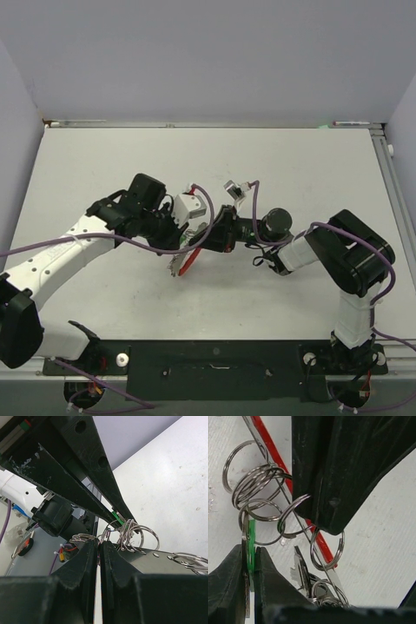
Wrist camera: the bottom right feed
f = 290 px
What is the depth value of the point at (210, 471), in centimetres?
about 24.2cm
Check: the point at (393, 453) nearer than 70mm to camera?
no
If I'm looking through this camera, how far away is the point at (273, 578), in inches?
about 3.8in
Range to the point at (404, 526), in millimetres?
about 303mm
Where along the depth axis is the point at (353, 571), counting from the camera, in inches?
about 11.8in
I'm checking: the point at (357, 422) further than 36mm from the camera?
yes
